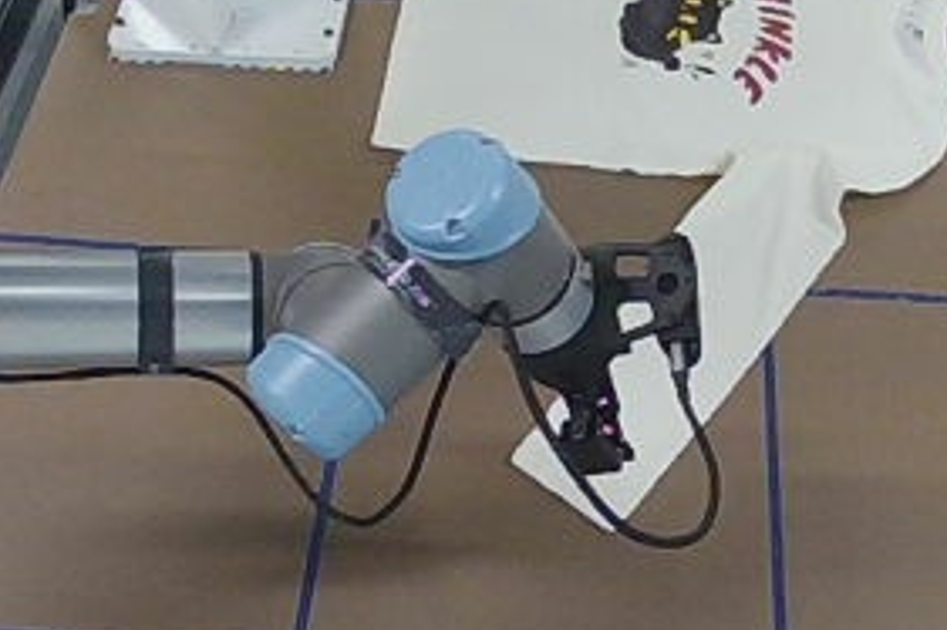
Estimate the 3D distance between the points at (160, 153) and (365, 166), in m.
0.224
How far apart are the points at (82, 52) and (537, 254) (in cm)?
93.9
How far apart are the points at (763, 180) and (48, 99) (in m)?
0.785
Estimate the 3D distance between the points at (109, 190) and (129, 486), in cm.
35.5
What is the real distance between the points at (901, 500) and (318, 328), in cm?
64.1
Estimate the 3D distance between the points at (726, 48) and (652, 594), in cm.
66.8
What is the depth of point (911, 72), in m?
1.408
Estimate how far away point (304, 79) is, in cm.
140.1
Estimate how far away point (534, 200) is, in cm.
67.7
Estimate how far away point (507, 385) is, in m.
1.171
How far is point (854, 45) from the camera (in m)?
1.435
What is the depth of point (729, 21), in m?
1.458
